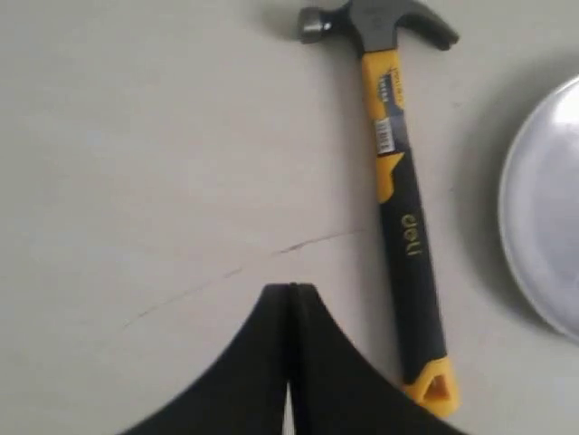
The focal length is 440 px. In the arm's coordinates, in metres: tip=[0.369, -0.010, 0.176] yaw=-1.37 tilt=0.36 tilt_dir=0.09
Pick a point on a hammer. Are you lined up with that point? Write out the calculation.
Hammer: at (371, 22)
Spot straight below the gripper: (278, 242)
Gap right in the picture ~ 0.063 m
Gap up in the picture ~ 0.151 m
Picture right, in the arm's axes = (cos(yaw), sin(yaw)) = (cos(-1.37), sin(-1.37)) = (0.199, -0.980)
Picture up, in the arm's axes = (-sin(yaw), cos(yaw)) = (0.980, 0.199)
Move = gap right * picture right + gap up * picture up = 0.063 * (0.199, -0.980) + 0.151 * (0.980, 0.199) = (0.161, -0.032) m
New position = tip + move = (0.369, -0.010) + (0.161, -0.032) = (0.530, -0.042) m
Length of the move = sqrt(0.161**2 + (-0.032)**2) = 0.164 m
Lined up (within 0.02 m)? 0.164 >= 0.02, so no
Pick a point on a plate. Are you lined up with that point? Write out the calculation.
Plate: at (539, 181)
Spot straight below the gripper: (278, 242)
Gap right in the picture ~ 0.181 m
Gap up in the picture ~ 0.043 m
Picture right, in the arm's axes = (cos(yaw), sin(yaw)) = (cos(-1.37), sin(-1.37)) = (0.199, -0.980)
Picture up, in the arm's axes = (-sin(yaw), cos(yaw)) = (0.980, 0.199)
Move = gap right * picture right + gap up * picture up = 0.181 * (0.199, -0.980) + 0.043 * (0.980, 0.199) = (0.078, -0.169) m
New position = tip + move = (0.369, -0.010) + (0.078, -0.169) = (0.447, -0.179) m
Length of the move = sqrt(0.078**2 + (-0.169)**2) = 0.186 m
Lined up (within 0.02 m)? 0.186 >= 0.02, so no
